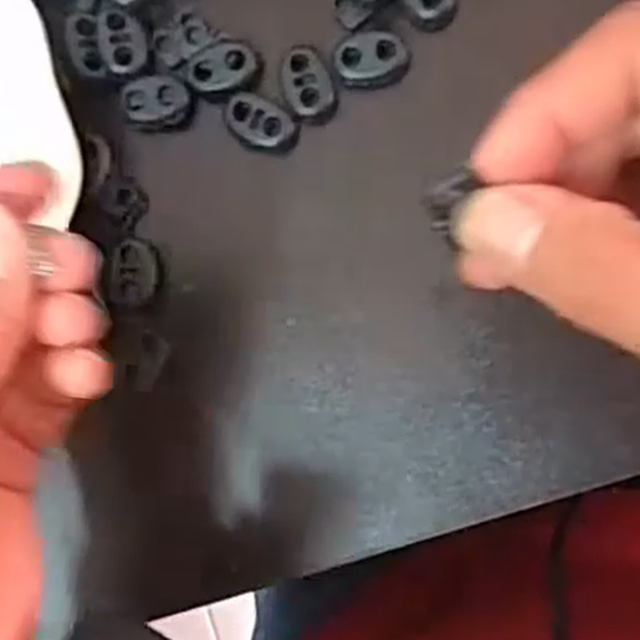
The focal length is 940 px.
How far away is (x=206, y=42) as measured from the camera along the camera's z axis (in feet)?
0.936

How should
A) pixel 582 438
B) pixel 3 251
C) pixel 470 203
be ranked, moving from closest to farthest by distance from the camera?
pixel 470 203 < pixel 3 251 < pixel 582 438

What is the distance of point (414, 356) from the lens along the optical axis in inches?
11.00

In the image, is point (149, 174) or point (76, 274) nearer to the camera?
point (76, 274)

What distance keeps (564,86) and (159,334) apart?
15.6cm

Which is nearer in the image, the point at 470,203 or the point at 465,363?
the point at 470,203

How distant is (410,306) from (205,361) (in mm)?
65

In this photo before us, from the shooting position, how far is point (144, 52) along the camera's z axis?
0.953 feet

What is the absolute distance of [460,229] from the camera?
7.23 inches

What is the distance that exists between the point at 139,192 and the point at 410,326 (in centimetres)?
9.0

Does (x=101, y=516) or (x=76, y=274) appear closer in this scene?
(x=76, y=274)

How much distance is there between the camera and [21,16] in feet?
0.922

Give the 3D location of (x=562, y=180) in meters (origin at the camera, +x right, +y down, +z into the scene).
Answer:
(0.048, -0.028, 0.188)

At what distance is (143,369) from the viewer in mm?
290

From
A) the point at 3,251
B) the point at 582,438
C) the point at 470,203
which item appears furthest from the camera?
the point at 582,438

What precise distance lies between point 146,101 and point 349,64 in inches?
2.41

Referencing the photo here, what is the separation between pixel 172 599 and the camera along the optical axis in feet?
0.935

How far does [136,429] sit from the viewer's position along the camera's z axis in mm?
291

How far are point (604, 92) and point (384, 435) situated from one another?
0.451 feet

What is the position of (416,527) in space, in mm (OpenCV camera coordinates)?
(29, 62, 277)

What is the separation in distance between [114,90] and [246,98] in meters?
0.040

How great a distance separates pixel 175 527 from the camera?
287 millimetres

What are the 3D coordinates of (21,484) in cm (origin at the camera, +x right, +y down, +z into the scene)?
(-7.2, 4.0, 23.3)
